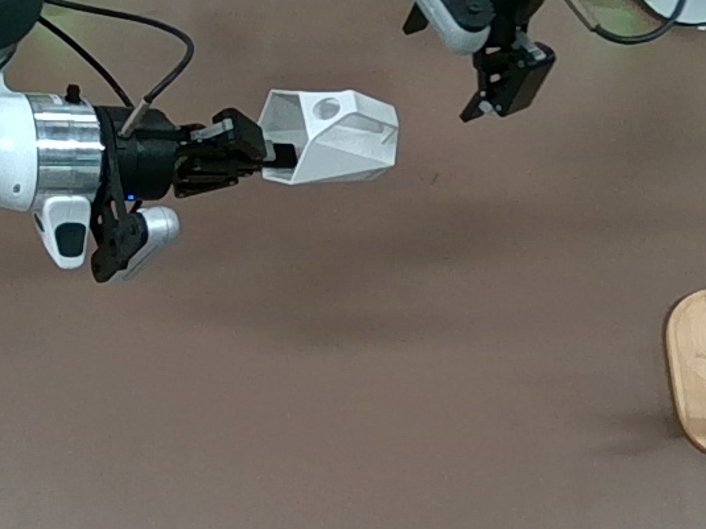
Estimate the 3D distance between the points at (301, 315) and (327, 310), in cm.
3.6
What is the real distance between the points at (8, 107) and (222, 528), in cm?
61.0
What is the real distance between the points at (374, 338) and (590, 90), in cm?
48.8
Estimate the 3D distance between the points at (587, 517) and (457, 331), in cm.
27.7
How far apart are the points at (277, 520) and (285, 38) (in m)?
0.692
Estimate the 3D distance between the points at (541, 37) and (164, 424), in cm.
78.2
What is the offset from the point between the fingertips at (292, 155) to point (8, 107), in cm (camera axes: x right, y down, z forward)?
-19.4, -0.7, -16.7
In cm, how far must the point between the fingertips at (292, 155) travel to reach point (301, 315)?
39.4
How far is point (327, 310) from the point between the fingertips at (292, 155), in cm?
39.5
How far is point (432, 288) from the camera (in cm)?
114.6
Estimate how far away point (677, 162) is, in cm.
120.8
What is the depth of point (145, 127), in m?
0.663
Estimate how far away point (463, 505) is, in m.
1.045
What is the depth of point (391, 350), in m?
1.117
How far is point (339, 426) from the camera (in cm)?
108.2
